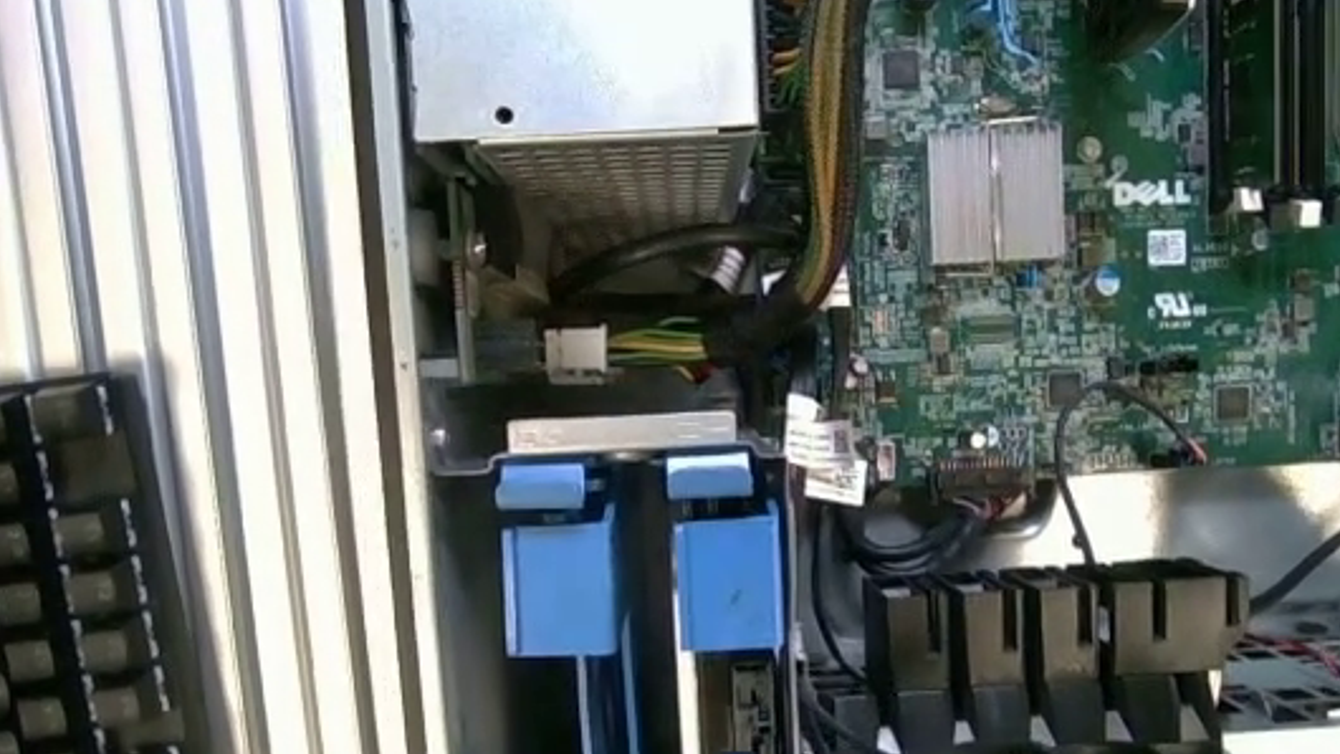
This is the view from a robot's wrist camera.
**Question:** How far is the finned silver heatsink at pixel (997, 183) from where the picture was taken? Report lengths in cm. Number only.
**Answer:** 32.0

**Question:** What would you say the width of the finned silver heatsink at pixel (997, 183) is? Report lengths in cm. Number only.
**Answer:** 4.4

